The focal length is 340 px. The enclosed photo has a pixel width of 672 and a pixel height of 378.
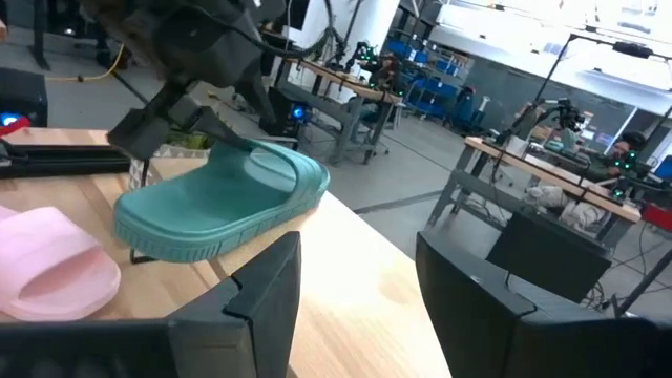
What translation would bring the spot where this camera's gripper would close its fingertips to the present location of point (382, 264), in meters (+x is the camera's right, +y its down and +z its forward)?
(0.038, 0.058, 0.231)

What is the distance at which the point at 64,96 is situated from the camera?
278.1cm

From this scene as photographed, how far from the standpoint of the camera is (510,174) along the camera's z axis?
2.914m

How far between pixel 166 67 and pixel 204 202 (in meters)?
0.109

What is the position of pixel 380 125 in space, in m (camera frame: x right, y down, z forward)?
(0.501, -0.668, 3.715)

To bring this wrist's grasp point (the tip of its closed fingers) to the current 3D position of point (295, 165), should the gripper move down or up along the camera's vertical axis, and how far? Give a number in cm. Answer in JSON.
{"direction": "up", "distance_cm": 4.0}

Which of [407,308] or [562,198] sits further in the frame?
[562,198]

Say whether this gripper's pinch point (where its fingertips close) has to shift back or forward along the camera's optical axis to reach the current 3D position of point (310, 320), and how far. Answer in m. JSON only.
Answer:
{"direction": "forward", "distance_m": 0.135}

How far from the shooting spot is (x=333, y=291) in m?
0.280

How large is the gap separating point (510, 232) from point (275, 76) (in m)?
3.101

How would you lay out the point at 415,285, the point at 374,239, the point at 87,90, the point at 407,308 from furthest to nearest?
the point at 87,90, the point at 374,239, the point at 415,285, the point at 407,308

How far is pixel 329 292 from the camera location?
0.909 feet

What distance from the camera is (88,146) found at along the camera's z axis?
60.1 centimetres

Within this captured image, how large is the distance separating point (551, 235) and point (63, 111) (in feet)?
11.537

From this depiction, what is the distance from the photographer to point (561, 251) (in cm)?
210.1

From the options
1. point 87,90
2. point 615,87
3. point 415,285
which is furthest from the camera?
point 615,87

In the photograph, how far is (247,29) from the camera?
0.247m

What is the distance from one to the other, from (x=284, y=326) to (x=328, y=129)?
12.109 feet

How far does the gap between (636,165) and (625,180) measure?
205 millimetres

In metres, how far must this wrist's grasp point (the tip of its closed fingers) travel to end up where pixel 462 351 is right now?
0.041

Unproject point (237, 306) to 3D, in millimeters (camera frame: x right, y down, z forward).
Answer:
(-17, 21, 61)

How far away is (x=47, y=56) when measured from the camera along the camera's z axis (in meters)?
3.447

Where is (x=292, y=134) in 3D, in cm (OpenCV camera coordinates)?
(-44.3, -55.2, 362.6)

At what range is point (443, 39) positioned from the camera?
4844 mm

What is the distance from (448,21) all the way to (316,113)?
2.523 meters
